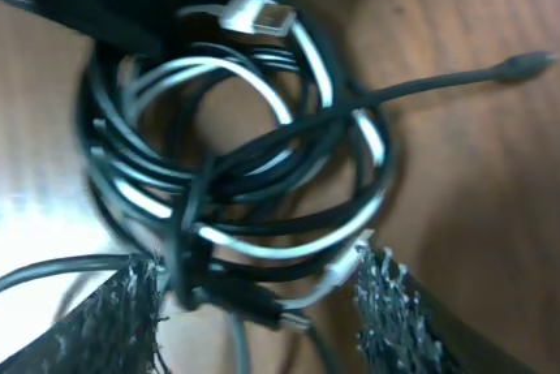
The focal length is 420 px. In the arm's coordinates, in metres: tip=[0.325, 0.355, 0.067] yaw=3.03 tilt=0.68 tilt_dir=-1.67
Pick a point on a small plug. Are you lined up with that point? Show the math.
Small plug: at (524, 67)
Where the gripper would land, going straight down: (252, 277)
Error right in the image: about 0.119 m
Error up in the image: about 0.087 m
Image right, in the arm's axes = (cos(yaw), sin(yaw)) = (cos(3.03), sin(3.03)) = (-0.994, 0.111)
Image up, in the arm's axes = (-sin(yaw), cos(yaw)) = (-0.111, -0.994)
Move = error right * image right + error up * image up = 0.119 * (-0.994, 0.111) + 0.087 * (-0.111, -0.994) = (-0.128, -0.073) m
Goal = tip + move = (0.325, 0.355) + (-0.128, -0.073) = (0.197, 0.282) m
Length of the move = sqrt((-0.128)^2 + (-0.073)^2) = 0.147 m
Lined up (within 0.02 m)? 0.147 >= 0.02, so no
